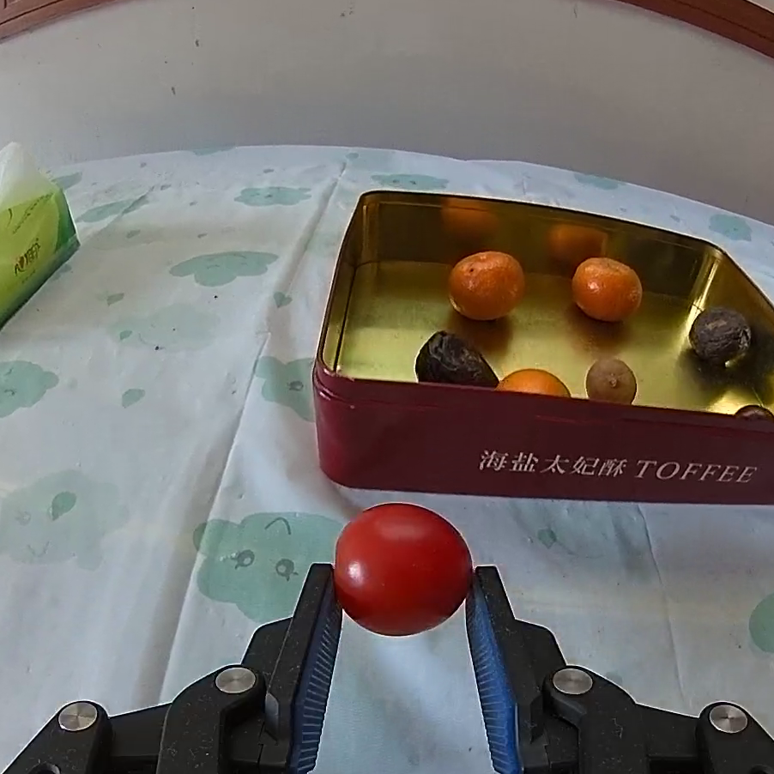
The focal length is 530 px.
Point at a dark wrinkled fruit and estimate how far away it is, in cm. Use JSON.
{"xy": [448, 359], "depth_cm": 21.0}
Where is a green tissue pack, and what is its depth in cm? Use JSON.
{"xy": [9, 232], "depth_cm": 25.7}
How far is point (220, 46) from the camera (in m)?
0.501
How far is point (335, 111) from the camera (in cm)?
56.5
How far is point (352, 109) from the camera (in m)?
0.562
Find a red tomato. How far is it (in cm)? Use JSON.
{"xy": [400, 560], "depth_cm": 10.7}
